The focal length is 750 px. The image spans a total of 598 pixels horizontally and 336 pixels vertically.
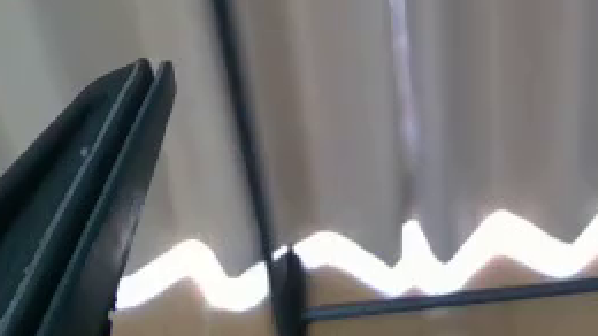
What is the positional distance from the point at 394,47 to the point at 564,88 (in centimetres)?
22.0

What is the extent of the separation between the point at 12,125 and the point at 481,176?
62.3cm

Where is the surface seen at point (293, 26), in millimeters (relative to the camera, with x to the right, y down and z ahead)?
(-6, -171, 895)

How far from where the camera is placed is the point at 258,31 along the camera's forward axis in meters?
0.878

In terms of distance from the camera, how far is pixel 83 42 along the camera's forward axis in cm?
88.7

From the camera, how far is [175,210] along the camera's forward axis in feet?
3.529

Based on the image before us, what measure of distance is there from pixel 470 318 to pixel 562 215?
189mm

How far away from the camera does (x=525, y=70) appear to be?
88.9cm

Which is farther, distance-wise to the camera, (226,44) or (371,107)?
(371,107)

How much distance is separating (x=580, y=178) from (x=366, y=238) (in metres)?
0.302

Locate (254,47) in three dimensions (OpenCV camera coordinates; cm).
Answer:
(-5.2, -14.4, 88.5)

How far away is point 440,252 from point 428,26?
1.138 ft

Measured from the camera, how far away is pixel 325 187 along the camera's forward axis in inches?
40.88

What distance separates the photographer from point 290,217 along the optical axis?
1066 mm

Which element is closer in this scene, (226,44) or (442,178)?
(226,44)

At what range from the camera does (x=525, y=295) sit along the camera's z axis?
100.3 centimetres

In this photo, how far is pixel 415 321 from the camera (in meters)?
1.006

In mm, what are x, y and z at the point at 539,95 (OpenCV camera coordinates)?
(298, -91, 905)

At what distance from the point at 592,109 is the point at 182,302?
61.6cm

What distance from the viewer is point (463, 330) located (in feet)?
3.233
